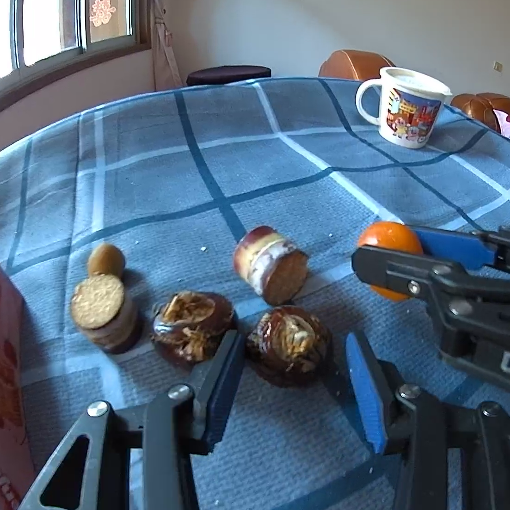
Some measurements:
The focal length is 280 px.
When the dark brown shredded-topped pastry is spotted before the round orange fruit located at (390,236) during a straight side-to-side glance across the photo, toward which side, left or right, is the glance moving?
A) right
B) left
A
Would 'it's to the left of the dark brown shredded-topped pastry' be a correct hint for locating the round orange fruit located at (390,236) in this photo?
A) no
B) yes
A
